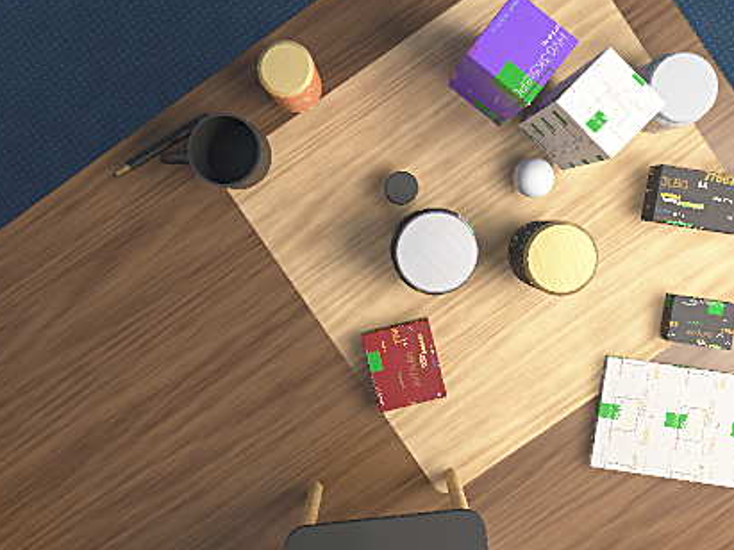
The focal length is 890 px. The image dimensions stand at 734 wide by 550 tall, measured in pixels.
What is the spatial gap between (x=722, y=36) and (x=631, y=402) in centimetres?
121.2

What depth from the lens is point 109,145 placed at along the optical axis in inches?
75.25

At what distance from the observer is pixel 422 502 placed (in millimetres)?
995

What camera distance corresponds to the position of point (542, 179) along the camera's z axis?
0.928 metres

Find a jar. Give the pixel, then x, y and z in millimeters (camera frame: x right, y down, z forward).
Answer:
[679, 90], at (306, -181, 865)

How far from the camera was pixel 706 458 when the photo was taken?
97.3 cm

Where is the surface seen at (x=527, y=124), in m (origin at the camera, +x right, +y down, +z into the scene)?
(0.167, -0.157, 0.921)

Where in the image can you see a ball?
(533, 177)

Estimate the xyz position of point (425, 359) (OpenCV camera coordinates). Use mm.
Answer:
(64, 91, 958)

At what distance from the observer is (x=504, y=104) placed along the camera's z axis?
0.845 metres

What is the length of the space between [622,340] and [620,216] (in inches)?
5.36

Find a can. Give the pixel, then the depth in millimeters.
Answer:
(290, 75), 833 millimeters

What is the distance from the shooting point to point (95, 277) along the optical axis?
0.982 metres

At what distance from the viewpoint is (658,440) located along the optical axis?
3.191 ft

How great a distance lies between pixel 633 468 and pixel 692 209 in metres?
0.289

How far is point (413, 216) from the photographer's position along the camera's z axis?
35.13 inches

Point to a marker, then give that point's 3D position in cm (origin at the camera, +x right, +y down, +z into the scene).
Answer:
[161, 145], at (-22.1, -14.0, 96.0)
